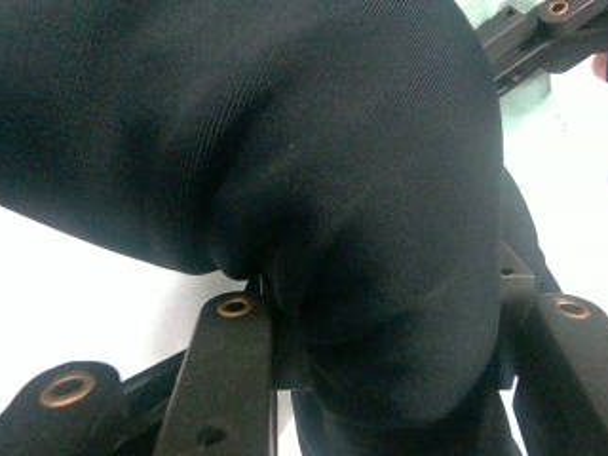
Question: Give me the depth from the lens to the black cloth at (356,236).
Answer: Around 6.1 cm

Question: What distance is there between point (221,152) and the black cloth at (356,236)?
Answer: Around 2.3 cm

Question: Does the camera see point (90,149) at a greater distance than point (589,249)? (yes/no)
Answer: No

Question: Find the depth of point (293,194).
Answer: Around 6.0 cm

